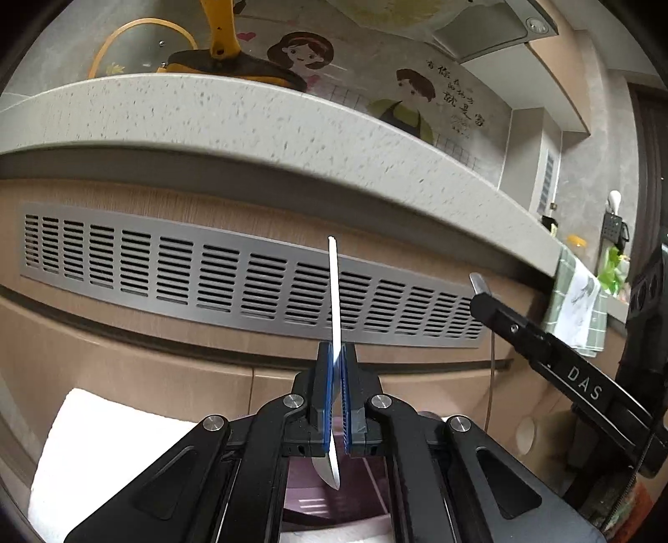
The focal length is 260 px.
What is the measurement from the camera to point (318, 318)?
225 millimetres

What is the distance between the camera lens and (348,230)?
205 millimetres

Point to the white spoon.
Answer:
(334, 293)

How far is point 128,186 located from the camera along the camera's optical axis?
5.54 inches

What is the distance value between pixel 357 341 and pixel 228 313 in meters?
0.124

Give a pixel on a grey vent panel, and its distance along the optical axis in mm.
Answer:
(167, 267), 172 mm

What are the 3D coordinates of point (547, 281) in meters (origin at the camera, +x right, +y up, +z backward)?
(0.365, 0.002, -0.328)

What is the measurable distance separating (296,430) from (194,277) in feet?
0.513

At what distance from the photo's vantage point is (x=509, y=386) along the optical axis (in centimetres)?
41.3

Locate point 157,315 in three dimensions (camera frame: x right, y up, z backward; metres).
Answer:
(-0.153, -0.028, -0.182)

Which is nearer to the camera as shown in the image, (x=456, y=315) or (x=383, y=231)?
(x=383, y=231)

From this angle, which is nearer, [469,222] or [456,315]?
[469,222]

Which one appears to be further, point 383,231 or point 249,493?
point 383,231

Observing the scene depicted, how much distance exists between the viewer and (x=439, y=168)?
18.0 centimetres

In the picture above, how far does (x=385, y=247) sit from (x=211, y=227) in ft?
0.475

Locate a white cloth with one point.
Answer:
[96,443]

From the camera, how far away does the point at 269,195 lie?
0.587ft

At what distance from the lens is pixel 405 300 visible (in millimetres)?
245

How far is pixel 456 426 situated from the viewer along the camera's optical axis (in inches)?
2.46

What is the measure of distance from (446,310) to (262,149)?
0.242 meters
